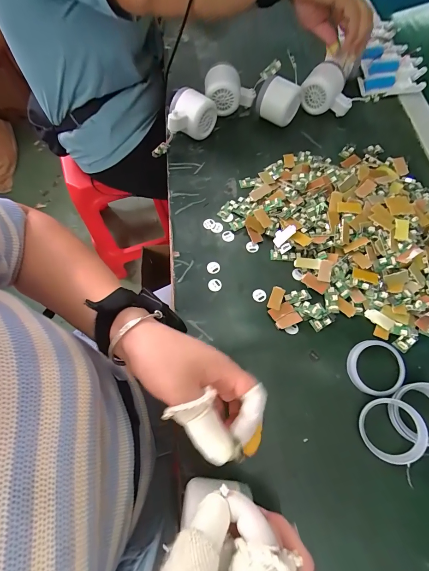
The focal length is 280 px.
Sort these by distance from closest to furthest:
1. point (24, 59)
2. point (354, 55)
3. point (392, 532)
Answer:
point (392, 532) → point (354, 55) → point (24, 59)

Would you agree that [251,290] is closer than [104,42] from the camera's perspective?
Yes

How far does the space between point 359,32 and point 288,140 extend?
18.5 centimetres

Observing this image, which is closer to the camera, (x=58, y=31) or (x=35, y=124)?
(x=58, y=31)

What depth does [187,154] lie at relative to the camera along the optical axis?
0.46 meters

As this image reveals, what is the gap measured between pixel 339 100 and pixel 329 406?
485 millimetres

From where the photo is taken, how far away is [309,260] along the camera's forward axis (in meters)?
0.37

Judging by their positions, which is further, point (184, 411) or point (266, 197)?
point (266, 197)

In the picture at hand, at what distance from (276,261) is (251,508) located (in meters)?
0.27

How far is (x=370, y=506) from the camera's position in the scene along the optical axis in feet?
0.91

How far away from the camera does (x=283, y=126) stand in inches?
19.19

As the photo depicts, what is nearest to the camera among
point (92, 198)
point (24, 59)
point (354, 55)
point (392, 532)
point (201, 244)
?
point (392, 532)

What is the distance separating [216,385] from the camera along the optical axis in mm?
237

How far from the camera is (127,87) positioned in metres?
0.64

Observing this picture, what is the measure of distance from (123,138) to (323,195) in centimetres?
49.2

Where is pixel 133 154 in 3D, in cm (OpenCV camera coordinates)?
(-19.2, -31.1, 67.2)

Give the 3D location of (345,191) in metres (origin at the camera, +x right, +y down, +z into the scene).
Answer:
(0.182, -0.130, 0.395)

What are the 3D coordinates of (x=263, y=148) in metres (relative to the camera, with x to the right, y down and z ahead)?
(0.080, -0.224, 0.466)

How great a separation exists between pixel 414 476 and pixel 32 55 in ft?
3.19

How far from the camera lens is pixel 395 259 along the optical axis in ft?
1.17

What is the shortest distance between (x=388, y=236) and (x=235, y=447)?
312 mm

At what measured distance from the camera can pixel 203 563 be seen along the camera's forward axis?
6.41 inches

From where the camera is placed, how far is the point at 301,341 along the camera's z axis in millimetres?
330
